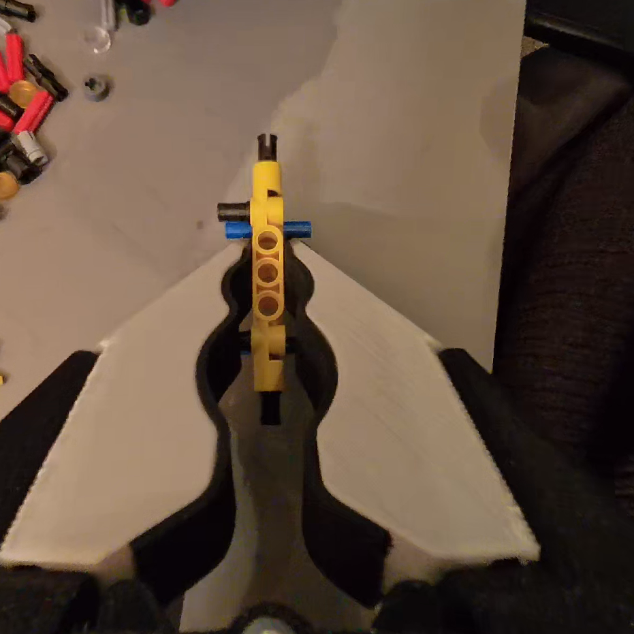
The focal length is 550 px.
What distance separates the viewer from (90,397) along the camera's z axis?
3.28 inches

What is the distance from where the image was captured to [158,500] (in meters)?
0.069

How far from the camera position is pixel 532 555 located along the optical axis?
68 mm

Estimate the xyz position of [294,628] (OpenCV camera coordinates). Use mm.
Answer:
(-3, 31, 55)

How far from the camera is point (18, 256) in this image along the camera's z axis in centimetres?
15.1

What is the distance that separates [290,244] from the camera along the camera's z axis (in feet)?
0.457

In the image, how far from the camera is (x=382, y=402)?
8.7 cm

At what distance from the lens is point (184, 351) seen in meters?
0.094

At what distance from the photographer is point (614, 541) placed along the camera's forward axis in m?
0.070

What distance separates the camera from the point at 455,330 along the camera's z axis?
0.174 metres
